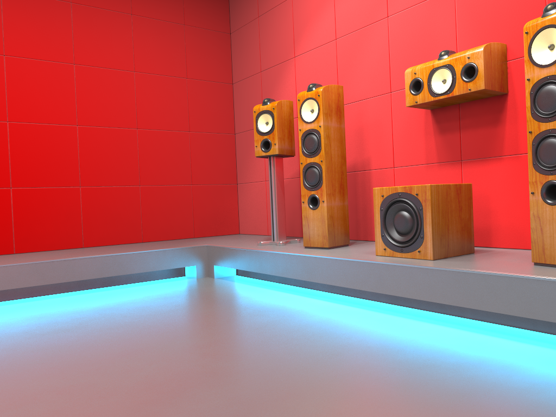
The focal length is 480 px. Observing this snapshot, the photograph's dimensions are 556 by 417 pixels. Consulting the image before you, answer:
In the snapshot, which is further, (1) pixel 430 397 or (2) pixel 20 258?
(2) pixel 20 258

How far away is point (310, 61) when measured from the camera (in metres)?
3.84

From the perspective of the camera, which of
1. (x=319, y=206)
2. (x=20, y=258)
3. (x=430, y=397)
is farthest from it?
(x=20, y=258)

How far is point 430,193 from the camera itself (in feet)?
7.43

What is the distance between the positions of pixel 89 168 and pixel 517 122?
3171mm

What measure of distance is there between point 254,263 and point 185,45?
2.42 metres

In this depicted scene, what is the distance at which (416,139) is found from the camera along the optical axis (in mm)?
3054

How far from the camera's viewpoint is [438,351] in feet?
5.64

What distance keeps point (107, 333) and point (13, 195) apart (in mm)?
2038

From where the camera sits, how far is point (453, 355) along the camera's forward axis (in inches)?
65.6

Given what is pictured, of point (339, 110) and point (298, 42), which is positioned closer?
point (339, 110)

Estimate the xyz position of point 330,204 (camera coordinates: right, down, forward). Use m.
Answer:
(0.33, -0.02, 3.00)

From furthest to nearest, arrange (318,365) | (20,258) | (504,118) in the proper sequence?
(20,258)
(504,118)
(318,365)

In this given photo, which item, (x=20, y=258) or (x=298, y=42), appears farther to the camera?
(x=298, y=42)

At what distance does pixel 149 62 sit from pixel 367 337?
3343 mm

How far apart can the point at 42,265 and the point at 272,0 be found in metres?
2.86

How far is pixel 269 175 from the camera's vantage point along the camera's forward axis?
348cm

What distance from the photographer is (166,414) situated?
130 centimetres

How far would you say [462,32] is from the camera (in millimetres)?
2763

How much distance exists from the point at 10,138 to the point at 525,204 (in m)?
3.54

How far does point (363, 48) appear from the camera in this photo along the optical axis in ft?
11.1

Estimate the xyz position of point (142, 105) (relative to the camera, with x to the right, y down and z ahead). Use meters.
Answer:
(-1.20, -0.91, 4.25)

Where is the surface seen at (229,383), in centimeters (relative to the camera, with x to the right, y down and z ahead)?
(-15, 55, 150)
